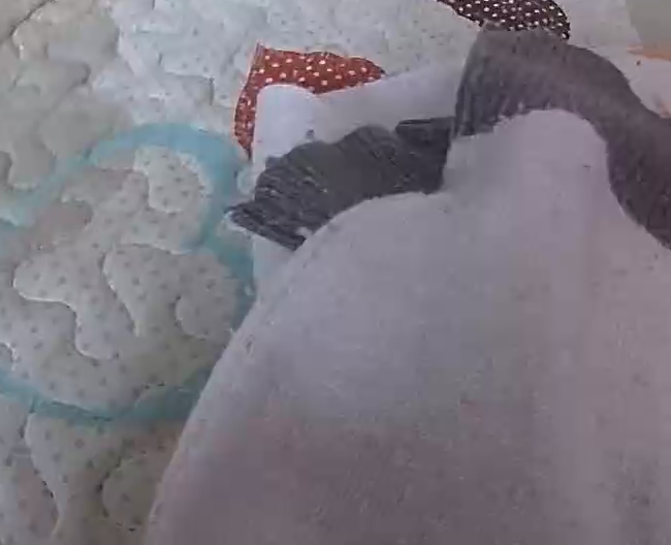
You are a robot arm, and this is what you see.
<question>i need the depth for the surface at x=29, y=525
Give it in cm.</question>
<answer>10.9 cm</answer>
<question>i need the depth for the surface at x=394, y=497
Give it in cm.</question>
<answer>9.2 cm</answer>
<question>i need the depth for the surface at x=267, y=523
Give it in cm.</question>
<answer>9.1 cm</answer>
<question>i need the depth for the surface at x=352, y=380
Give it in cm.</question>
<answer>10.0 cm</answer>
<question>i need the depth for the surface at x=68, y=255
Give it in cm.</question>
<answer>15.2 cm</answer>
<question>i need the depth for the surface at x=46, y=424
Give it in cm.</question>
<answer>12.4 cm</answer>
